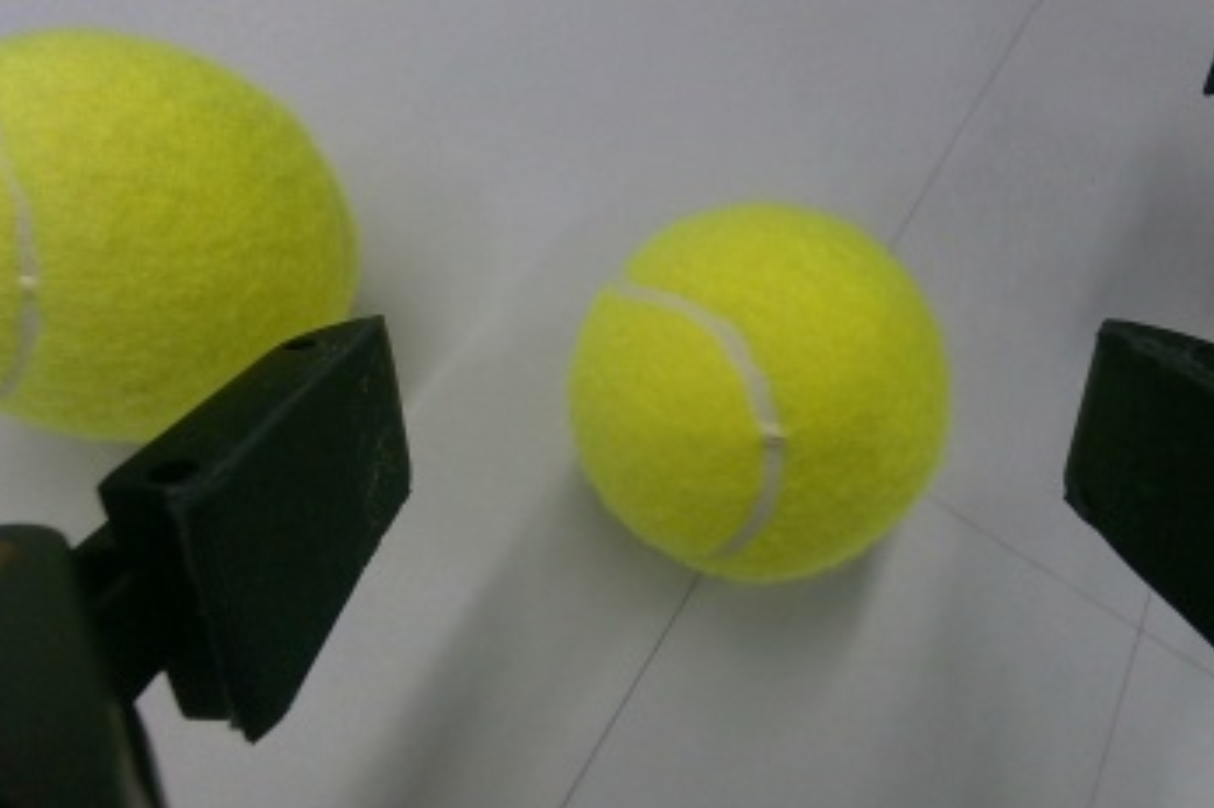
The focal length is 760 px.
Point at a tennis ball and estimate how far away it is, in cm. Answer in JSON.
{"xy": [757, 369], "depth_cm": 10.8}
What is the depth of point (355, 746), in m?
0.134
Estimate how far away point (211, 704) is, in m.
0.067
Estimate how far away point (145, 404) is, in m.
0.114
